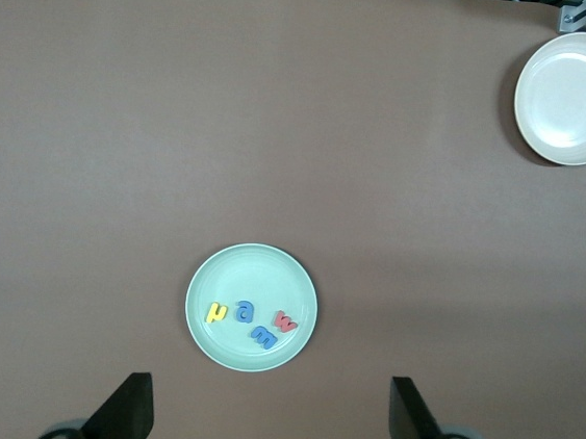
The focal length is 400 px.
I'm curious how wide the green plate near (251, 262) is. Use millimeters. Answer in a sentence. The span of the green plate near (251, 262) from edge to edge is 203 millimetres.
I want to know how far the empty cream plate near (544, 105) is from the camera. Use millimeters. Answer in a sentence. The camera sees the empty cream plate near (544, 105) at a depth of 634 millimetres.
